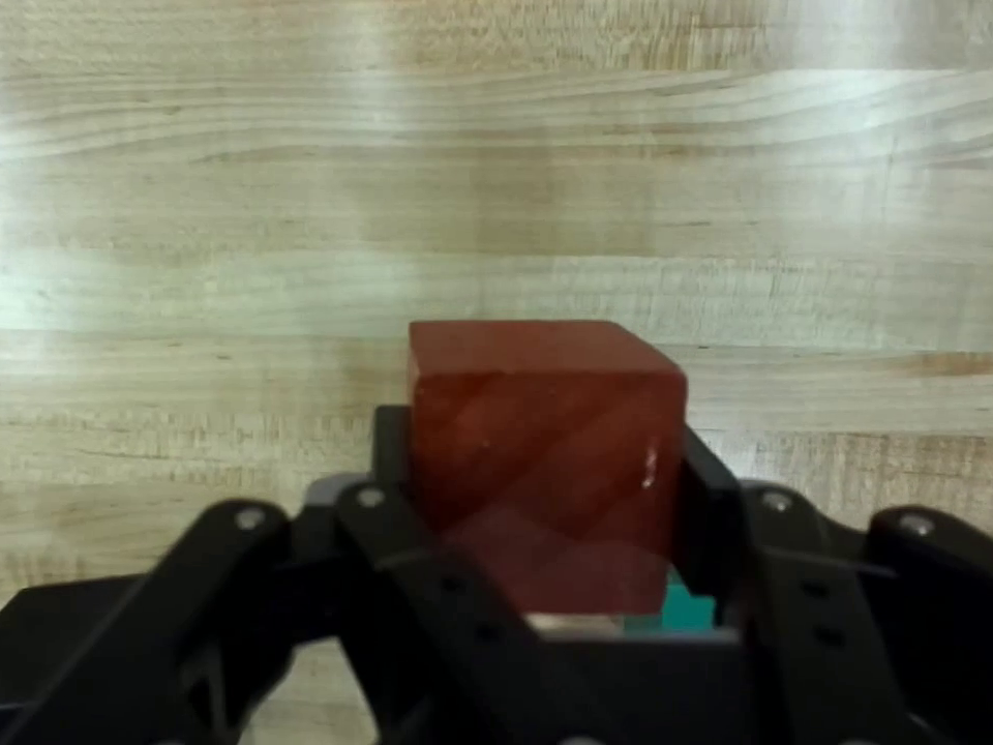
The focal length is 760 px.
Seen from the camera, the orange block located at (546, 456) lies at a depth of 14.0cm.
The physical width of the orange block located at (546, 456) comes out to 5.0cm.
The range from the camera to the black block located at (30, 643) is 22.5cm.
